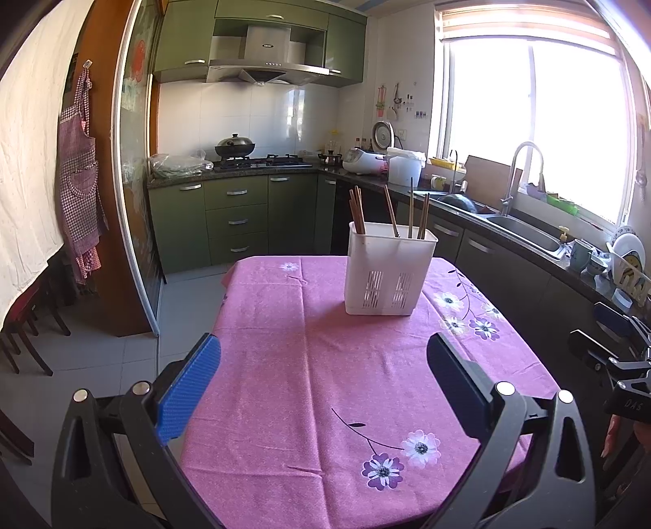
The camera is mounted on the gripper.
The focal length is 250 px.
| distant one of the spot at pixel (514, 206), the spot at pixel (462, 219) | the spot at pixel (514, 206) |
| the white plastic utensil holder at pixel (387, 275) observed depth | 40.4 cm |
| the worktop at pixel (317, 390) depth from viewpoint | 30.1 cm |
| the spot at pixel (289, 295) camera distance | 49.0 cm |
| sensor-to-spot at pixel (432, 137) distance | 148.8 cm |
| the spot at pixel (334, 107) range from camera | 216.2 cm |
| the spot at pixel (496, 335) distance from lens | 39.7 cm |
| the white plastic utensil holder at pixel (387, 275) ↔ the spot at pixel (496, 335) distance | 26.9 cm |
